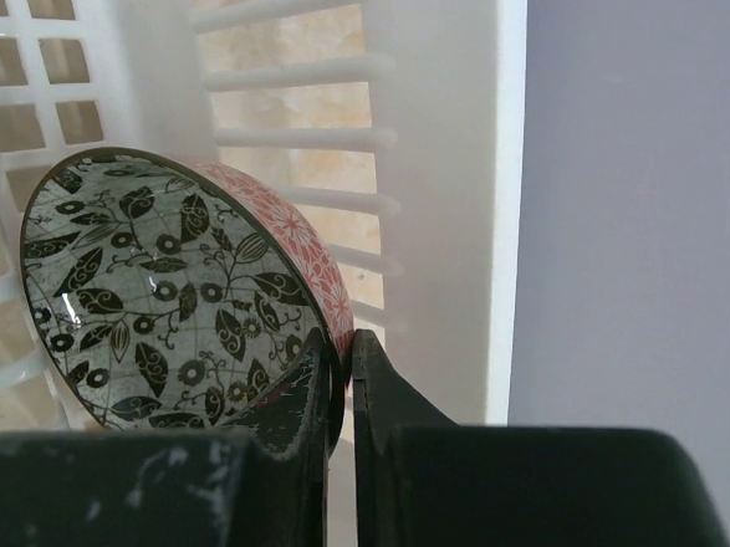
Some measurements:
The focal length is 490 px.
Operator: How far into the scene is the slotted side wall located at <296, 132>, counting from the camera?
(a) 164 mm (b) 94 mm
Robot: a
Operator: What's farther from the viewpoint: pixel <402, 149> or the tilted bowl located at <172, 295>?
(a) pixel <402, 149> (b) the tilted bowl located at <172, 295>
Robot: b
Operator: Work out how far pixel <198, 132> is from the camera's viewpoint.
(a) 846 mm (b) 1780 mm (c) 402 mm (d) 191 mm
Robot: d
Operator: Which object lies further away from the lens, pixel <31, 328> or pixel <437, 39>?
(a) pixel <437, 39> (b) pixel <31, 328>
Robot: b
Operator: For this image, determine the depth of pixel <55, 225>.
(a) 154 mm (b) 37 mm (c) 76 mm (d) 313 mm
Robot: a
